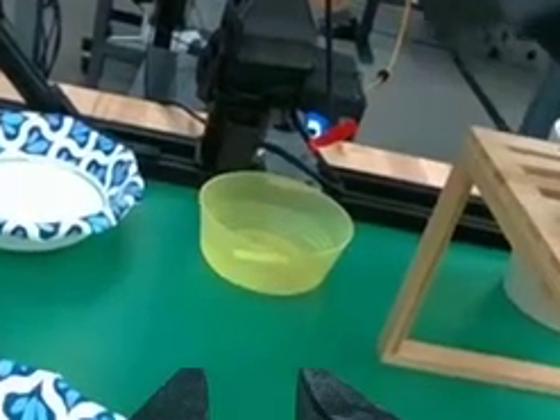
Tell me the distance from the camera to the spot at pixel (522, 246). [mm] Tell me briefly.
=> About 352 millimeters.
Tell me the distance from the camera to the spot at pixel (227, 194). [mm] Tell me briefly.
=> About 606 millimeters.
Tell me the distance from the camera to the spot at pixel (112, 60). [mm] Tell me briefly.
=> About 2677 millimeters.
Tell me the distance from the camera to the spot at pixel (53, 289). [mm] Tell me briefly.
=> About 497 millimeters.
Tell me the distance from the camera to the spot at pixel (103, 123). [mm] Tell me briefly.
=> About 700 millimeters.
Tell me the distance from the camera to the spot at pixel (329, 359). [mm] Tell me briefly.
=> About 508 millimeters.
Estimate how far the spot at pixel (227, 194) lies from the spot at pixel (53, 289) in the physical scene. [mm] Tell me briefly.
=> Around 171 millimeters, point to point.
